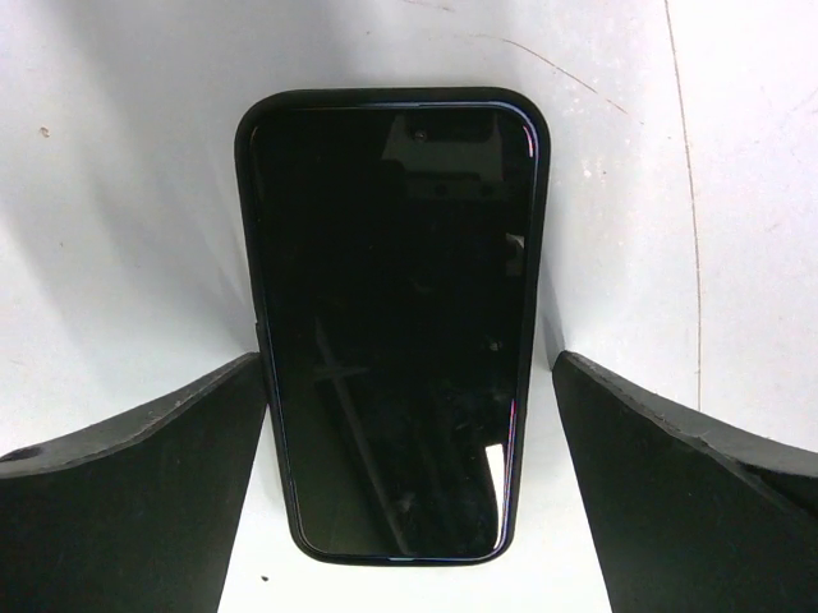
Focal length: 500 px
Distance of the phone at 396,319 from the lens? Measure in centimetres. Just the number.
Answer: 13.7
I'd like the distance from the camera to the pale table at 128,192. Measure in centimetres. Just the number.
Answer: 13.8
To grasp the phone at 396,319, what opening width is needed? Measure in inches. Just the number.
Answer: 3.0
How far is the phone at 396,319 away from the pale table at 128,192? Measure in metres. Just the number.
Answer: 0.083
